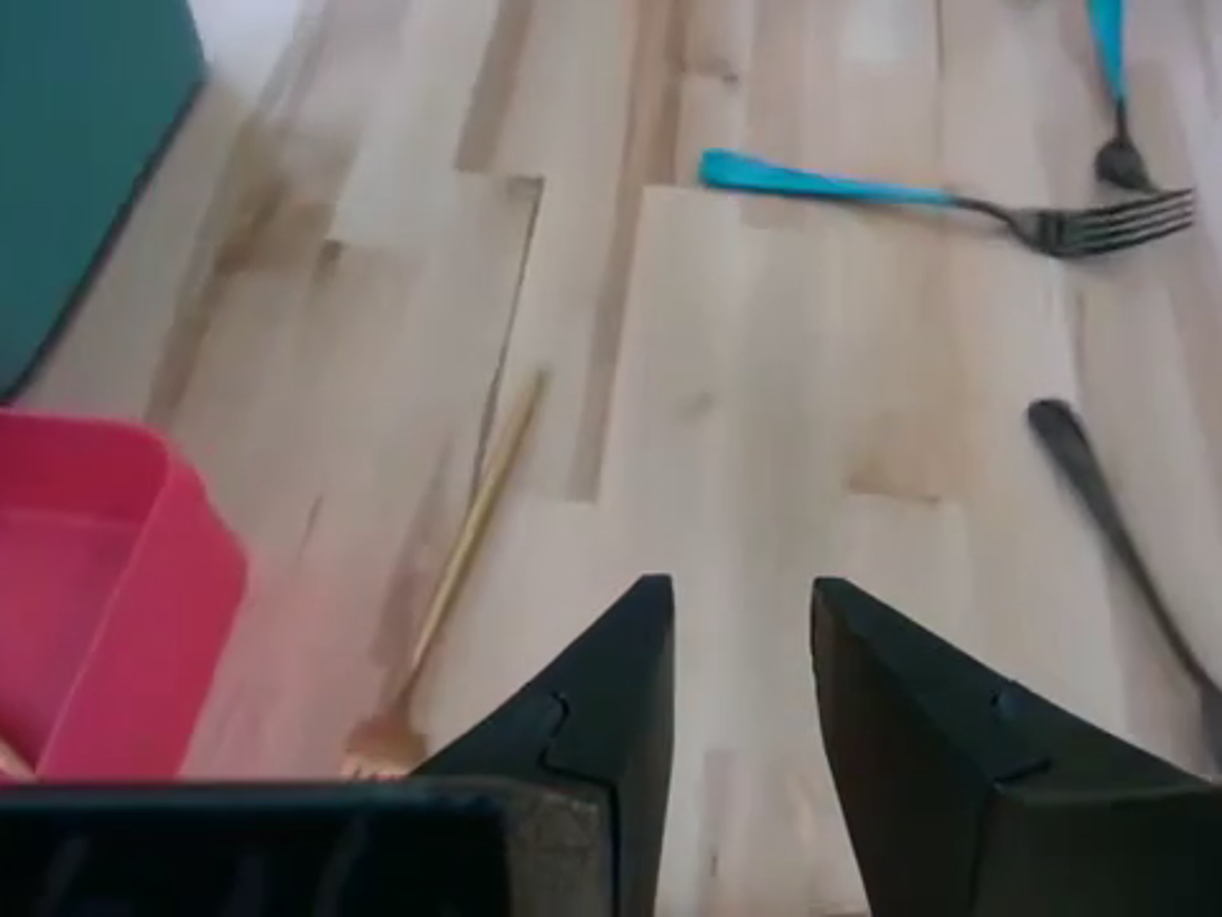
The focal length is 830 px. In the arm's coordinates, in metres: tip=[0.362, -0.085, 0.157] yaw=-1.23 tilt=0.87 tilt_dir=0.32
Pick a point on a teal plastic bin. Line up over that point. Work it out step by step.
Teal plastic bin: pixel (19, 98)
Spot straight below the gripper: (688, 795)
Error right in the image ≈ -0.233 m
Error up in the image ≈ 0.212 m
Image right, in the arm's axes = (cos(yaw), sin(yaw)) = (cos(-1.23), sin(-1.23)) = (0.334, -0.942)
Image up, in the arm's axes = (-sin(yaw), cos(yaw)) = (0.942, 0.334)
Move = error right * image right + error up * image up = -0.233 * (0.334, -0.942) + 0.212 * (0.942, 0.334) = (0.122, 0.290) m
Goal = tip + move = (0.362, -0.085) + (0.122, 0.290) = (0.484, 0.205) m
Length of the move = sqrt(0.122^2 + 0.290^2) = 0.315 m
Lined up before moving (within 0.02 m)? 0.315 >= 0.02, so no
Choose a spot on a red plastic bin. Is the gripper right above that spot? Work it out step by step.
Red plastic bin: pixel (59, 576)
Spot straight below the gripper: (688, 795)
Error right in the image ≈ -0.214 m
Error up in the image ≈ 0.069 m
Image right, in the arm's axes = (cos(yaw), sin(yaw)) = (cos(-1.23), sin(-1.23)) = (0.334, -0.942)
Image up, in the arm's axes = (-sin(yaw), cos(yaw)) = (0.942, 0.334)
Move = error right * image right + error up * image up = -0.214 * (0.334, -0.942) + 0.069 * (0.942, 0.334) = (-0.006, 0.225) m
Goal = tip + move = (0.362, -0.085) + (-0.006, 0.225) = (0.356, 0.140) m
Length of the move = sqrt((-0.006)^2 + 0.225^2) = 0.225 m
Lined up (within 0.02 m)? 0.225 >= 0.02, so no
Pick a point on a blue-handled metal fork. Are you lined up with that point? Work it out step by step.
Blue-handled metal fork: pixel (1065, 233)
Spot straight below the gripper: (688, 795)
Error right in the image ≈ 0.162 m
Error up in the image ≈ 0.223 m
Image right, in the arm's axes = (cos(yaw), sin(yaw)) = (cos(-1.23), sin(-1.23)) = (0.334, -0.942)
Image up, in the arm's axes = (-sin(yaw), cos(yaw)) = (0.942, 0.334)
Move = error right * image right + error up * image up = 0.162 * (0.334, -0.942) + 0.223 * (0.942, 0.334) = (0.264, -0.078) m
Goal = tip + move = (0.362, -0.085) + (0.264, -0.078) = (0.626, -0.163) m
Length of the move = sqrt(0.264^2 + (-0.078)^2) = 0.275 m
Lined up (within 0.02 m)? 0.275 >= 0.02, so no
